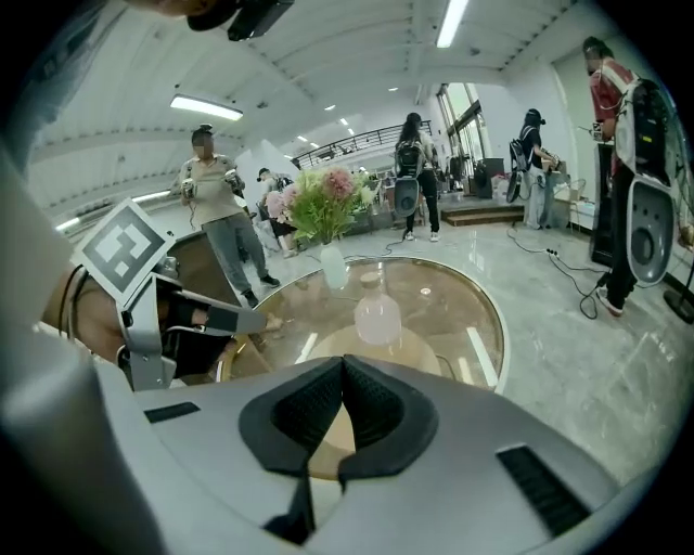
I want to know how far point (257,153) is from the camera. 9.6 ft.
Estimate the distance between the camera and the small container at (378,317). 0.8 ft.
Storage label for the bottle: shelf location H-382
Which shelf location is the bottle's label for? The bottle's label gives shelf location H-382.
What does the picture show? A fisheye view past a gripper's jaws shows a round table with a bottle and a vase of flowers, in a large bright room where several people are standing.
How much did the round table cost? Can't tell from the photo
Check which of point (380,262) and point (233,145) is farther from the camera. Point (233,145).
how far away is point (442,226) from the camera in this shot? 7.7 ft.
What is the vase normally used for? Holding flowers
